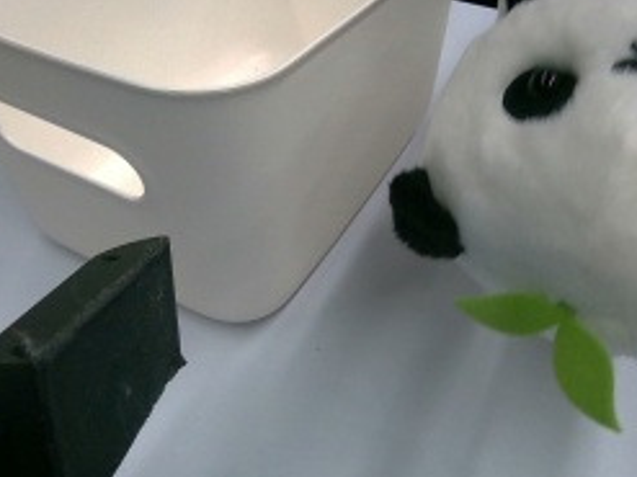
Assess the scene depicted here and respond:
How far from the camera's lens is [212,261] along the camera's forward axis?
0.821 ft

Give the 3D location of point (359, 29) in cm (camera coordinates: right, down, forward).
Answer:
(1.7, -8.5, 22.6)

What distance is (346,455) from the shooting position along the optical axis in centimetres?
25.0

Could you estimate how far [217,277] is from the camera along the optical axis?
0.849ft

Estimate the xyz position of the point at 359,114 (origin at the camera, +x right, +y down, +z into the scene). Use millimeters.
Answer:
(21, -60, 271)

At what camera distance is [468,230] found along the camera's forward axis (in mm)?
181

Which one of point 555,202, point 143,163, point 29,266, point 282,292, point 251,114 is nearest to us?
point 555,202

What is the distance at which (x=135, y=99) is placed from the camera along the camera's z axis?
18.9cm

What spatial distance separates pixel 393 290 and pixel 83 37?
22.7 centimetres

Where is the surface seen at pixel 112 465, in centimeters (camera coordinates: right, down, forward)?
(-2.8, 3.1, 7.9)

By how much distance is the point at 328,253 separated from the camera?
330 millimetres

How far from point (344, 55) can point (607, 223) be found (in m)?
0.125

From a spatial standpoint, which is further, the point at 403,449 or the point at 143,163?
the point at 403,449

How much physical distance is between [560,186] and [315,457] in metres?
0.164

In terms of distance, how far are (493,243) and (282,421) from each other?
139mm

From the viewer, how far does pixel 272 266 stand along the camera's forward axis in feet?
0.858

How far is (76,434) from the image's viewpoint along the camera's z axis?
7.0cm

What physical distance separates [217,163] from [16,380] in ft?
0.477

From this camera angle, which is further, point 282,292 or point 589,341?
point 282,292

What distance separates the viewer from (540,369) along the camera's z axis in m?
0.277

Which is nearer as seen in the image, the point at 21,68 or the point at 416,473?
the point at 21,68

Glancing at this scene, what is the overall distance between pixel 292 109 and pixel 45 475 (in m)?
0.160

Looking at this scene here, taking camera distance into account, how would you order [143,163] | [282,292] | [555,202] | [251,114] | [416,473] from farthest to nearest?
[282,292] > [416,473] > [143,163] > [251,114] > [555,202]
